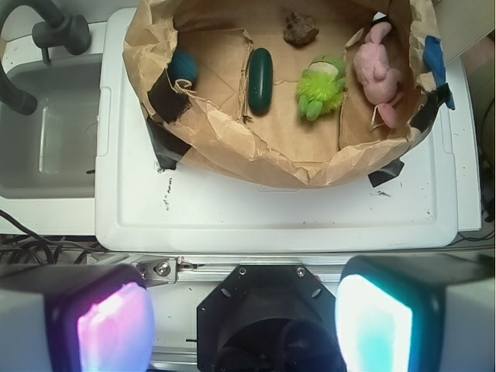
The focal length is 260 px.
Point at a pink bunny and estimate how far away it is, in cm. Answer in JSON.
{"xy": [377, 70], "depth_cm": 24.5}
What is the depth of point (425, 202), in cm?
27.6
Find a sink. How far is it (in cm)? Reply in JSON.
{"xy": [55, 131], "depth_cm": 36.4}
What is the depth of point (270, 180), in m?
0.174
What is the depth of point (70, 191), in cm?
30.9
